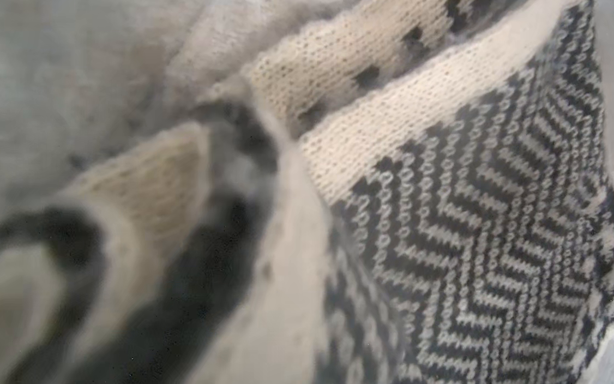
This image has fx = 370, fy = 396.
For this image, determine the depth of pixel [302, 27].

93 millimetres

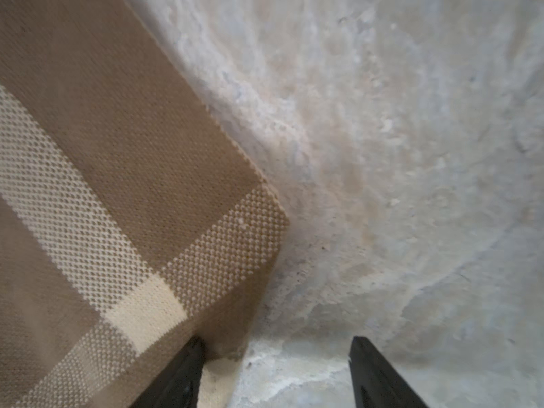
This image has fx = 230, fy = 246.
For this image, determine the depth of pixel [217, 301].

93 millimetres

